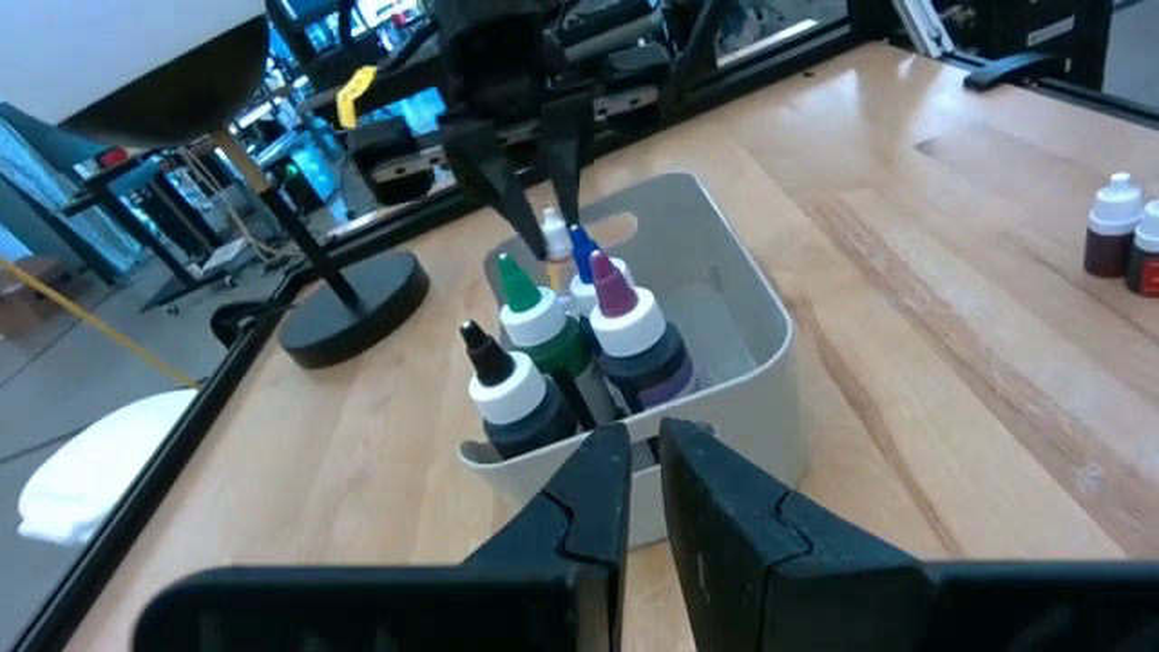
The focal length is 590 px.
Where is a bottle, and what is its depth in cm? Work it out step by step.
Location: (526, 410)
Edge pixels: (474, 401), (537, 369)
Size in pixels = √((537 − 474)² + (401 − 369)²) = 71 px
Actual size ≈ 2.8 cm
Depth = focal length × actual size / size in pixels = 590 × 2.8 / 71 = 23.3 cm
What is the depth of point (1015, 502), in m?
0.221
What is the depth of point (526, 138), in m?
0.337
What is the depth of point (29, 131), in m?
3.585
